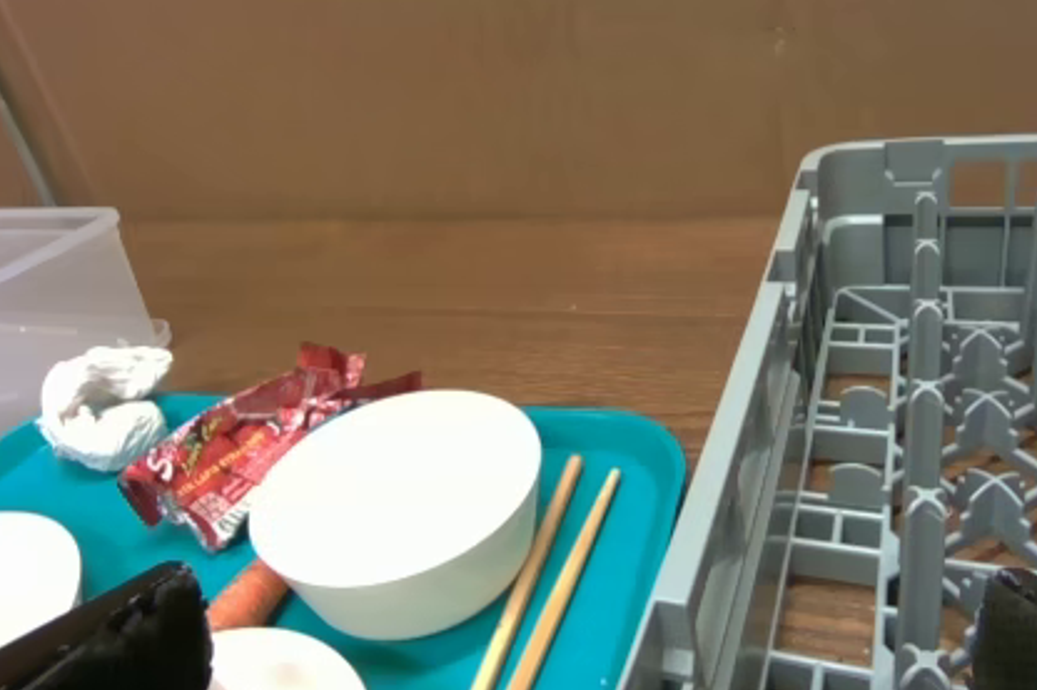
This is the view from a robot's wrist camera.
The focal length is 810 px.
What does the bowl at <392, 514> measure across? 4.5 inches.
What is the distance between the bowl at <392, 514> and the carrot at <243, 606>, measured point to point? 2.7 inches.
